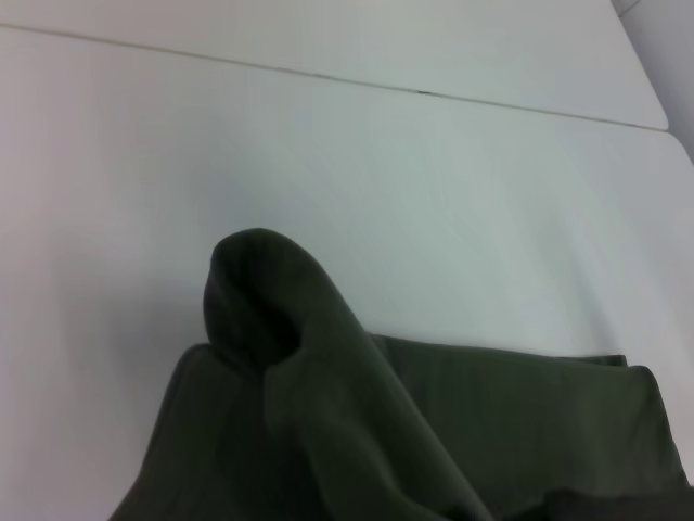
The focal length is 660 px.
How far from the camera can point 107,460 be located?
0.286 meters

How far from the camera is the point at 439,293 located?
45.6 centimetres

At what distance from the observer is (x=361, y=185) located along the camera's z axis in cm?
45.6

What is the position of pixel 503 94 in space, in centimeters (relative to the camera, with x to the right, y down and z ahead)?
(15.4, -16.0, 62.5)

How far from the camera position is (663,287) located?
0.650m

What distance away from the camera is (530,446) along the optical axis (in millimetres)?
433

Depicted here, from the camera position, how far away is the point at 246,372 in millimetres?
297

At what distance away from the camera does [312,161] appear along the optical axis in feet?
1.436

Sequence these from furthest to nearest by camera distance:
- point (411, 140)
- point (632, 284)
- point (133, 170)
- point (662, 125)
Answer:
point (662, 125), point (632, 284), point (411, 140), point (133, 170)

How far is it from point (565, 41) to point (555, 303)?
0.371m

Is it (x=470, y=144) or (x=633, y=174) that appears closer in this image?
(x=470, y=144)

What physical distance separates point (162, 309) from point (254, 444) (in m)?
0.092

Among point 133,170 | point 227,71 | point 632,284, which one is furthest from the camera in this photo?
point 632,284

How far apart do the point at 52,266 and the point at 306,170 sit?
0.177 meters

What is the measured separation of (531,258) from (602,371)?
102 millimetres

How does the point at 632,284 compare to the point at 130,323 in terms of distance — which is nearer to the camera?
the point at 130,323

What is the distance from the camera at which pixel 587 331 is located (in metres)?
0.542

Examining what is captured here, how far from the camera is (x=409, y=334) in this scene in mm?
422

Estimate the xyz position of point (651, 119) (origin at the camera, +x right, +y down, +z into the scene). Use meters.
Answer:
(0.378, -0.176, 0.812)

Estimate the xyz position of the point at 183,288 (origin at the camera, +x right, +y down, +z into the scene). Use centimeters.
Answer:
(-8.1, 1.2, 34.2)

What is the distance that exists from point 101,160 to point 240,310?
0.388 feet

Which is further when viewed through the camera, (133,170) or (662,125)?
(662,125)

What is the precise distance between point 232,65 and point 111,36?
7.8cm
